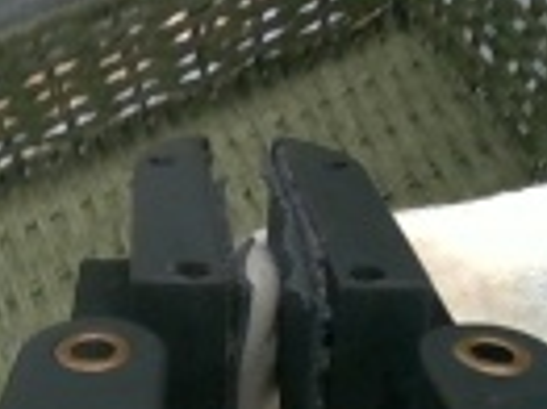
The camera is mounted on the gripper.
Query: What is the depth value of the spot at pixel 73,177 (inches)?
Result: 13.7 inches.
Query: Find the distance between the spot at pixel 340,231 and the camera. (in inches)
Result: 3.7 inches.
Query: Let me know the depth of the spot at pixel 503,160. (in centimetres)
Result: 32.6 centimetres.
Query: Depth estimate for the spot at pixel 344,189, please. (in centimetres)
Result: 10.3 centimetres.
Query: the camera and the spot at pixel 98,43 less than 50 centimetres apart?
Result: Yep.
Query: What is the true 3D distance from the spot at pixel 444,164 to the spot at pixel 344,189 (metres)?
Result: 0.233 metres.
